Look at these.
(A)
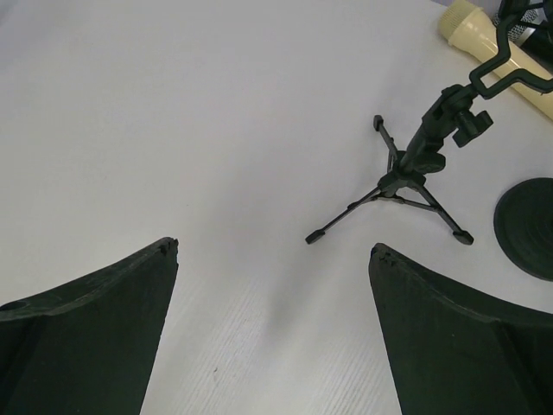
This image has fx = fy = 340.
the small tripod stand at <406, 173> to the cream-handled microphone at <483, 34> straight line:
0.241 m
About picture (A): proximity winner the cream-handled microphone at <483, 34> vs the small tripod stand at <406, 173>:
The small tripod stand
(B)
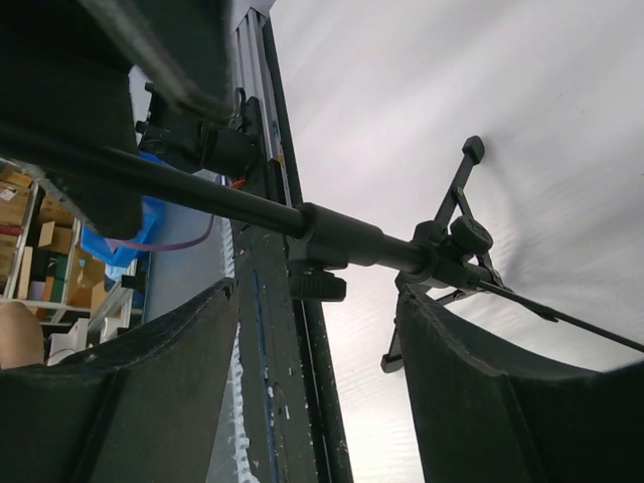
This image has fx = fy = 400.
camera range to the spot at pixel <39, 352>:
0.864 m
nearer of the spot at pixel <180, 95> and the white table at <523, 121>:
The spot at pixel <180, 95>
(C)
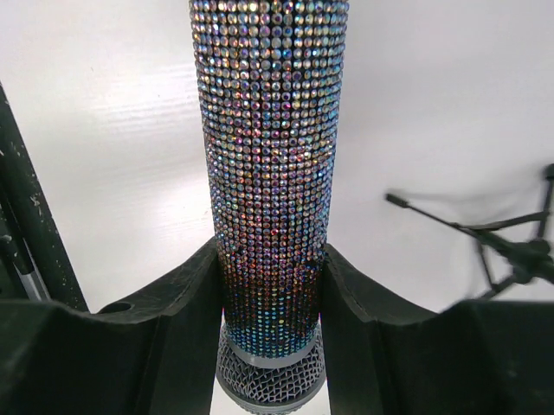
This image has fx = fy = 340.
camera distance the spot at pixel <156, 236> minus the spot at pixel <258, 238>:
0.227 m
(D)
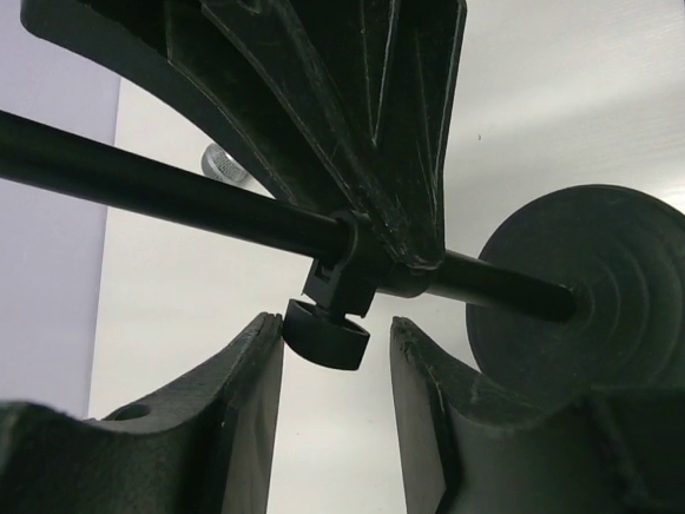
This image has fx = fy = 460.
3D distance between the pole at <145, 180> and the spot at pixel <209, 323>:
0.457 m
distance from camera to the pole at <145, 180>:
0.092 m
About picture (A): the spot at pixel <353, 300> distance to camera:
0.363 m
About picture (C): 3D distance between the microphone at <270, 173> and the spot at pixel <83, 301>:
0.337 m
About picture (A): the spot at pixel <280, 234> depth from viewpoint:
0.389 m
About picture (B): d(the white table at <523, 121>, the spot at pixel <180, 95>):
0.246 m
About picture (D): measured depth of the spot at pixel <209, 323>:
0.526 m
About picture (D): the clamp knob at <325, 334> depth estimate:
0.127 m
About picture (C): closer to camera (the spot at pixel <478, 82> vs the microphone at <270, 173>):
The microphone at <270, 173>
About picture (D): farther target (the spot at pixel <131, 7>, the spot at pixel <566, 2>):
The spot at pixel <566, 2>
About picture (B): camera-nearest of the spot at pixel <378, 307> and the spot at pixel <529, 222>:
The spot at pixel <529, 222>
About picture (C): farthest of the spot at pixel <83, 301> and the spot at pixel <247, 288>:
The spot at pixel <83, 301>
